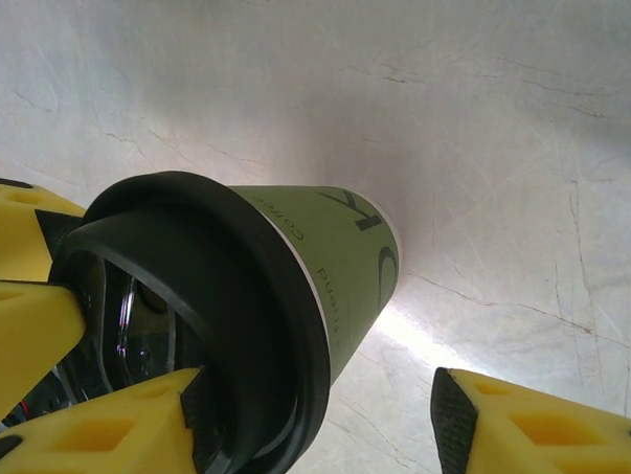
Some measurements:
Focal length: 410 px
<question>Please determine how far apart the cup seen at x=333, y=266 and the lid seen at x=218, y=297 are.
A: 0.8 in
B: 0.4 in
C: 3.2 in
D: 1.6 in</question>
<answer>D</answer>
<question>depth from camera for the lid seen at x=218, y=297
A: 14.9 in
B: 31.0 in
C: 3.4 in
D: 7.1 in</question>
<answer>C</answer>
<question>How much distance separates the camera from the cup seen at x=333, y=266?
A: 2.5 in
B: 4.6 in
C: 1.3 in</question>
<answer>B</answer>
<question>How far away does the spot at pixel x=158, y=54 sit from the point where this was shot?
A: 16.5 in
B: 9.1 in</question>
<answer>B</answer>
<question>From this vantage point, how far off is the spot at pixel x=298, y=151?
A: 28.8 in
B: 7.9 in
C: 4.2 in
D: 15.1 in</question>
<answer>B</answer>
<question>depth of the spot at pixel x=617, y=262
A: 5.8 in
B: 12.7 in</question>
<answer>A</answer>
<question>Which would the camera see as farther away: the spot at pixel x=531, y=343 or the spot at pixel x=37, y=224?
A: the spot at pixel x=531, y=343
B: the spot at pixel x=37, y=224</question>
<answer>A</answer>
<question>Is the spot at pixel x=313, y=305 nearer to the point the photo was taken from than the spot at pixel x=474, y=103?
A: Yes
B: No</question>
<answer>A</answer>
